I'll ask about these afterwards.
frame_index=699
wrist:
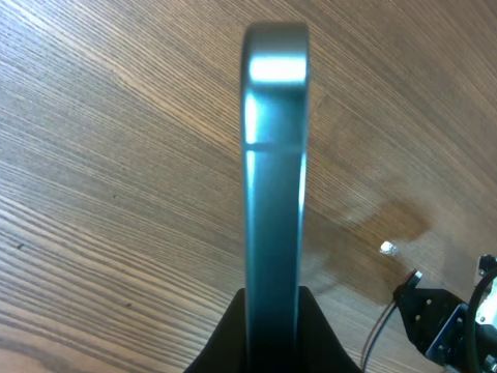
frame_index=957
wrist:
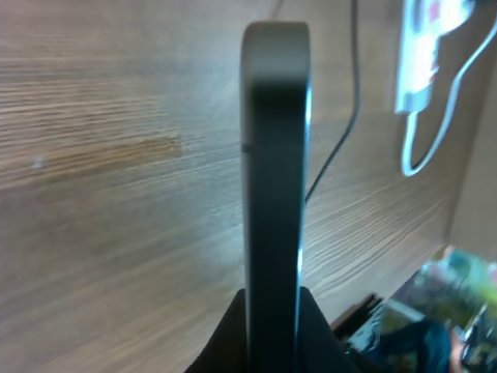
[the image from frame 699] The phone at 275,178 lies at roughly 5 cm from the camera.
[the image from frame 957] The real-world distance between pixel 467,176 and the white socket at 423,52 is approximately 51 cm.
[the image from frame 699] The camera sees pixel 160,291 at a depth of 33 cm.
